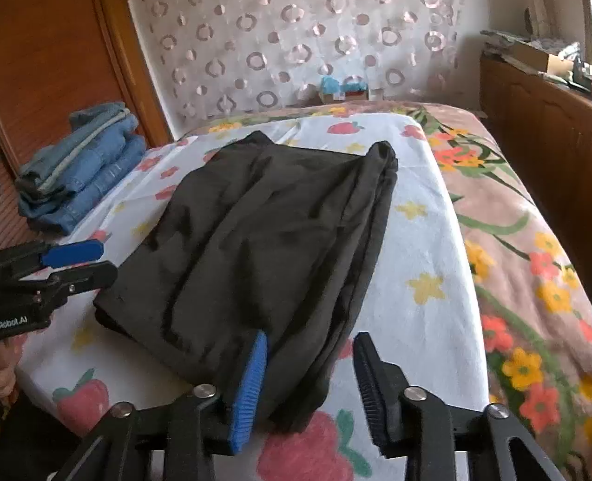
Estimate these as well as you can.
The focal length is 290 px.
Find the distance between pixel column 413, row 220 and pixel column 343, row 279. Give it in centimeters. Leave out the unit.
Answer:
8
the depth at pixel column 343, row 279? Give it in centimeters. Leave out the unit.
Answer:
17
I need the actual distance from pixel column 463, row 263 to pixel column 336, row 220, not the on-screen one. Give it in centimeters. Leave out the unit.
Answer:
10
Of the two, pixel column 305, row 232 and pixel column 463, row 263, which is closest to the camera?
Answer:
pixel column 463, row 263
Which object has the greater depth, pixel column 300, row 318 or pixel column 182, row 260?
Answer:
pixel column 182, row 260
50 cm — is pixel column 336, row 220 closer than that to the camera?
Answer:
Yes
